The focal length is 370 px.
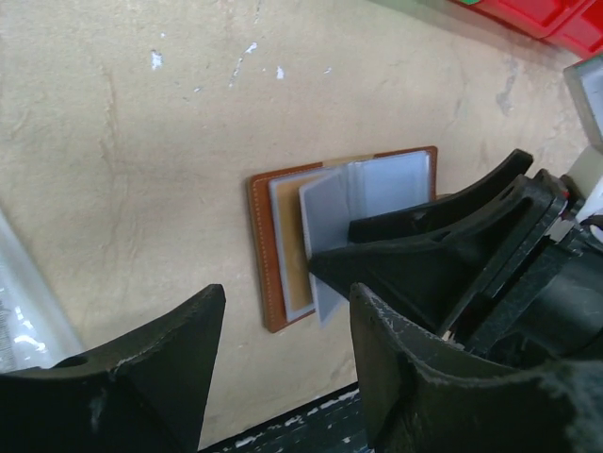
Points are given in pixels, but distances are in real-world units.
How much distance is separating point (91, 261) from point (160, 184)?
50 mm

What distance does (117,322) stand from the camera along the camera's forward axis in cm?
18.6

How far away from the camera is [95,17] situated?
160mm

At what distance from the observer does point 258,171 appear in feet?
0.721

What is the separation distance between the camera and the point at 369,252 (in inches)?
7.61

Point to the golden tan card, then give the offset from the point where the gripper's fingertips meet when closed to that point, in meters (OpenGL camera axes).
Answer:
(295, 254), offset (0.001, 0.009, -0.089)

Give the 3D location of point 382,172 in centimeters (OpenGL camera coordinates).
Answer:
(5.4, 4.1, -26.4)

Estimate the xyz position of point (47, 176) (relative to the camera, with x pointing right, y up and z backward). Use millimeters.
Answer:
(-113, 23, -159)

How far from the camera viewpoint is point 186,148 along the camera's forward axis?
0.192 metres

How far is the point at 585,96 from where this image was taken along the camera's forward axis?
0.527 feet

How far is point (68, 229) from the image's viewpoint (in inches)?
6.56

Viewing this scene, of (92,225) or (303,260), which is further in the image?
(303,260)

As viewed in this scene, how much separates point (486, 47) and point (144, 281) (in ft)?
1.155

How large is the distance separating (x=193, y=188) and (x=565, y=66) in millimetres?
481

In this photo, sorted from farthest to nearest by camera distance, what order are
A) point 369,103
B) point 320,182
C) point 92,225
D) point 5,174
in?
point 369,103
point 320,182
point 92,225
point 5,174

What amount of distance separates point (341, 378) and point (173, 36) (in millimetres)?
262

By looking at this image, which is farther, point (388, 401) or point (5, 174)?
point (5, 174)

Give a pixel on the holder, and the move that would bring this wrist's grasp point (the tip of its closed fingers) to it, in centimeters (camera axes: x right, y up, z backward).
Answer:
(259,245), offset (-2.0, 1.5, -7.5)

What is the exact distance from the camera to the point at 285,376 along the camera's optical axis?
25.9cm
